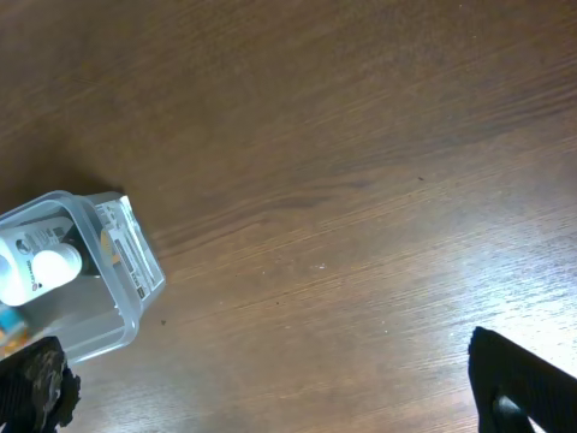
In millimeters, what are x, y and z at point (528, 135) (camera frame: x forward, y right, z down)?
(342, 198, -68)

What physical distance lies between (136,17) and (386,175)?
26.8cm

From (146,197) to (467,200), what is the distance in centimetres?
29.7

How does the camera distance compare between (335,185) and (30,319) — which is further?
(30,319)

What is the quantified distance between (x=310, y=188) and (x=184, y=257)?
0.14 meters

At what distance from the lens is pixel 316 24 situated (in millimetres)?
334

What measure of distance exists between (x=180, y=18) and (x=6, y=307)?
0.34 m

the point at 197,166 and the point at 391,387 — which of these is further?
the point at 391,387

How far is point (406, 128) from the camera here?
13.66 inches

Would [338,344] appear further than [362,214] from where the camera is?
Yes

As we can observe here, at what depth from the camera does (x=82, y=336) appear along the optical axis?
16.32 inches

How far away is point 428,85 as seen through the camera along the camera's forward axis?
1.113ft

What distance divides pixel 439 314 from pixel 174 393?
0.29m

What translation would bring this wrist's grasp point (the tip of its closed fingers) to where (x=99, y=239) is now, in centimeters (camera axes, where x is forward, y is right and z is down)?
(19.4, -13.7, -1.6)

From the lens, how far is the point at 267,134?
1.168 ft

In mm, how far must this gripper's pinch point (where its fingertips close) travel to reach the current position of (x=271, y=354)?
324

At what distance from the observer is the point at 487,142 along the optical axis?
34.5cm

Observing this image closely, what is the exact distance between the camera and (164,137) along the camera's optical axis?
363mm

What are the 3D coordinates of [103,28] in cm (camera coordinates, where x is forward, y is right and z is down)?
(34.7, -17.2, -17.6)

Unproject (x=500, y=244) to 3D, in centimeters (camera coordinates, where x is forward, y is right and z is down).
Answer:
(36.2, 18.6, 2.5)

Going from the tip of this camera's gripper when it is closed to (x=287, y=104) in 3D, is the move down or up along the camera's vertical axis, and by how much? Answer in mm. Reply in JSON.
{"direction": "up", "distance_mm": 135}

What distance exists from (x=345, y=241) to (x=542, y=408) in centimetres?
30.1

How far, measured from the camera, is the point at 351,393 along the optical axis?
40.3 centimetres

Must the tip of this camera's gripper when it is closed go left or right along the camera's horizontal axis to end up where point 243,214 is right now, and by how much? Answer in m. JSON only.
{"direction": "left", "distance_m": 0.035}

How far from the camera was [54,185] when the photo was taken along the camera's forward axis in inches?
14.98
